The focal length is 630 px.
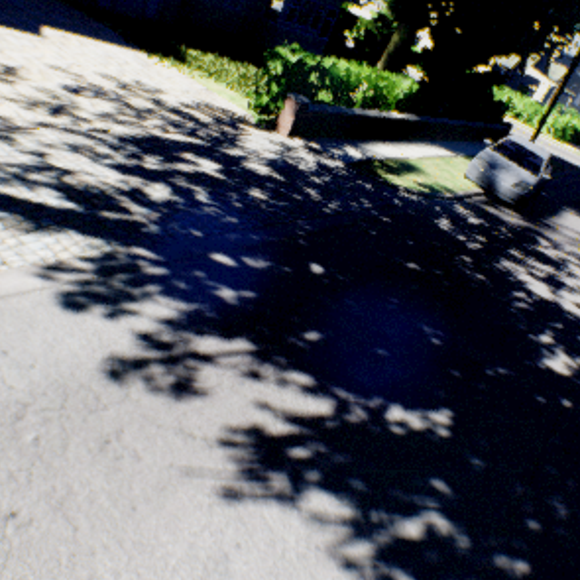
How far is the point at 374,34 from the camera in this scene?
2963cm

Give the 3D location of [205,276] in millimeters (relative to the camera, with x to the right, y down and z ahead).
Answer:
(-958, -207, 7481)

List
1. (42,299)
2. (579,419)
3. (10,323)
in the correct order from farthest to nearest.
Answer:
(579,419) > (42,299) > (10,323)

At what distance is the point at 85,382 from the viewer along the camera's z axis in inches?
210

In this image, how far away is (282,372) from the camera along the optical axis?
6.45 m

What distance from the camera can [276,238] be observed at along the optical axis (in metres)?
9.15

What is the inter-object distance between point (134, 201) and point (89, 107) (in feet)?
12.0

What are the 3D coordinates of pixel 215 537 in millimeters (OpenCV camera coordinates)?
(-479, 1628, 4576)

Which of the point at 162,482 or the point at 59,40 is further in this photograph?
the point at 59,40

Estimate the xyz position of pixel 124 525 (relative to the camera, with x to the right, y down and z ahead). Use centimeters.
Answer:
(-104, 147, 440)

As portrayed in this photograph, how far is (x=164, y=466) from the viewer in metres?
4.92

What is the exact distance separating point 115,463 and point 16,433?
2.28ft

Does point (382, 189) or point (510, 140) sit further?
point (510, 140)

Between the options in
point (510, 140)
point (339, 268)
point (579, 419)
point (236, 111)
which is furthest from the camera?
point (510, 140)

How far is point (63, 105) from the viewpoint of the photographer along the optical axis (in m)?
10.6

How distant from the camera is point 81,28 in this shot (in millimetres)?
15844

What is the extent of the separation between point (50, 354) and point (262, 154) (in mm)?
7799

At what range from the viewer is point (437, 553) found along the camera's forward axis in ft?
17.1

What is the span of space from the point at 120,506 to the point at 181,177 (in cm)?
605

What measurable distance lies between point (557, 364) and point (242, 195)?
5.42 meters

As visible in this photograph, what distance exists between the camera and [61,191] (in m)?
7.81

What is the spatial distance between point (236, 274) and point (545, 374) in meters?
4.55

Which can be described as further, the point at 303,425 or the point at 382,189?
the point at 382,189
